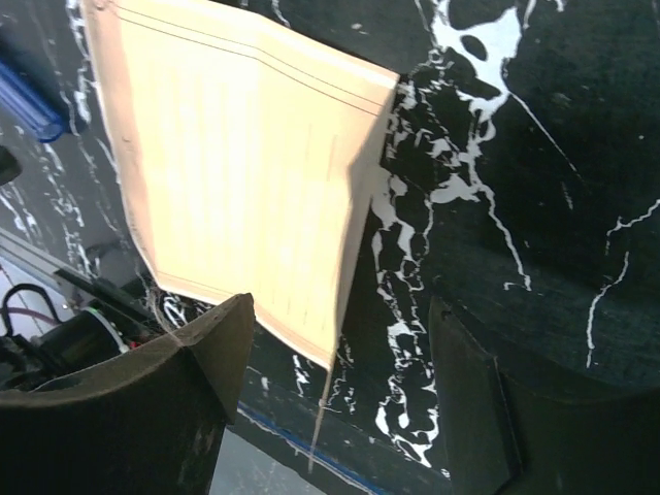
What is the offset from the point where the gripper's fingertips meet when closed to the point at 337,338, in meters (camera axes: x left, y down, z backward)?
(-0.002, 0.033, -0.107)

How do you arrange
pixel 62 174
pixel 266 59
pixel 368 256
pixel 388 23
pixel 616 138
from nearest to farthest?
pixel 616 138
pixel 388 23
pixel 266 59
pixel 368 256
pixel 62 174

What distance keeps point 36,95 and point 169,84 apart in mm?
150

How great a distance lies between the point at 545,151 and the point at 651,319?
0.07m

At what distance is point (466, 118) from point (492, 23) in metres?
0.03

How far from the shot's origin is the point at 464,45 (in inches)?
5.35

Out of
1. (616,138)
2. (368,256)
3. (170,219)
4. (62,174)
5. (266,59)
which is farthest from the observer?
(62,174)

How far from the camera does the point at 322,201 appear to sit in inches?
8.15

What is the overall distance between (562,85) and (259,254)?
0.18 m

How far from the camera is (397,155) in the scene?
0.17 m

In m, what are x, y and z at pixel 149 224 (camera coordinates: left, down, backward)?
(0.126, -0.016, -0.322)

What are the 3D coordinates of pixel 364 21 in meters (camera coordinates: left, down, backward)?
(-0.012, -0.077, -0.152)

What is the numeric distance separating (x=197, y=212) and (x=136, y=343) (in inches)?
9.52

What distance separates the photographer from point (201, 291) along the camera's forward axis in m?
0.32

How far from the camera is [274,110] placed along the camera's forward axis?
19.7cm

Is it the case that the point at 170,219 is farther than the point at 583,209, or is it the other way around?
the point at 170,219

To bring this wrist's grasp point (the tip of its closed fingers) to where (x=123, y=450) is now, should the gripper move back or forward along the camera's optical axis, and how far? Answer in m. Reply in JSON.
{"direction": "back", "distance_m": 0.081}

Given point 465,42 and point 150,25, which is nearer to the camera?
point 465,42

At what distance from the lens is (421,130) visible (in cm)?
15.9

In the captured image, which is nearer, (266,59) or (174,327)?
(266,59)

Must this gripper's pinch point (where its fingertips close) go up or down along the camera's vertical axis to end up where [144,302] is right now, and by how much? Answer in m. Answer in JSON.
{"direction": "down", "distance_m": 0.030}

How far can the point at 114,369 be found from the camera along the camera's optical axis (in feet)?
0.28

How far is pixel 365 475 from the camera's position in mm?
328

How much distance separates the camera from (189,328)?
0.360 feet

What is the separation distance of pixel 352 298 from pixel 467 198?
3.58 inches

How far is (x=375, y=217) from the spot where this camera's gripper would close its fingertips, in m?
0.06

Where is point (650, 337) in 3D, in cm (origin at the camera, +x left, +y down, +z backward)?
(-11.1, 3.1, -14.5)
